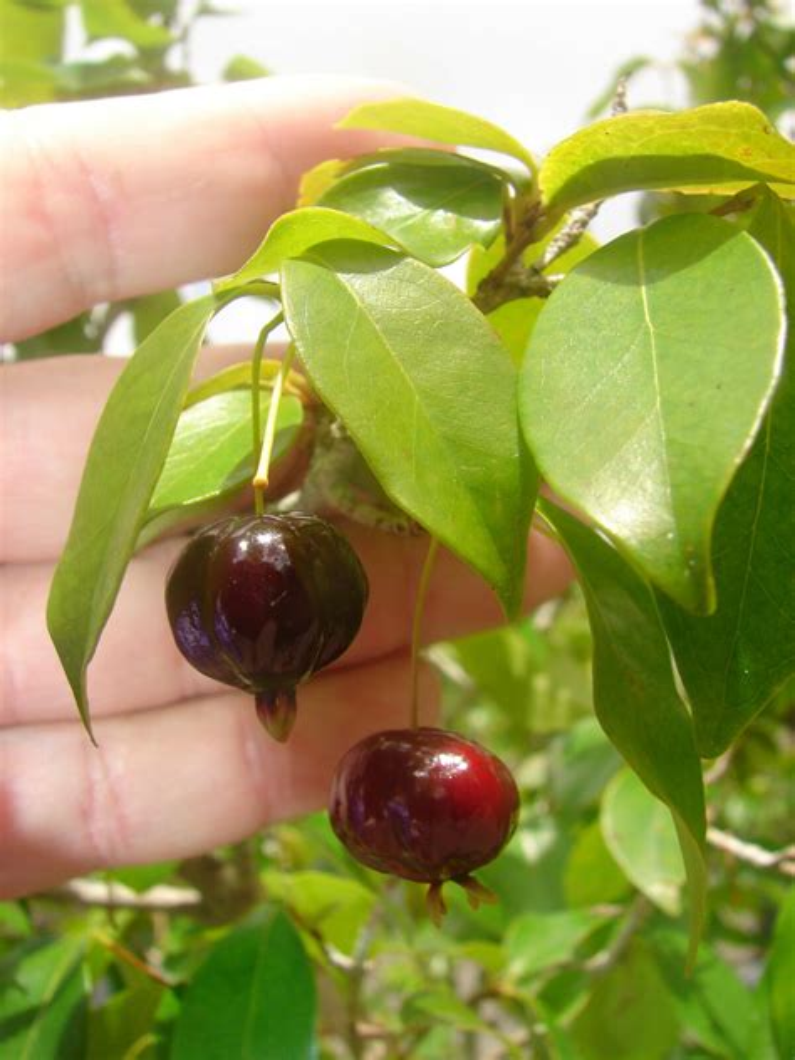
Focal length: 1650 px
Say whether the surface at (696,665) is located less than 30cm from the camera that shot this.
yes

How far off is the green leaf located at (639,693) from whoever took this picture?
The camera is 15cm from the green leaf located at (639,693).

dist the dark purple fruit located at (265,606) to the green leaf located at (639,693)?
It comes to 3cm.

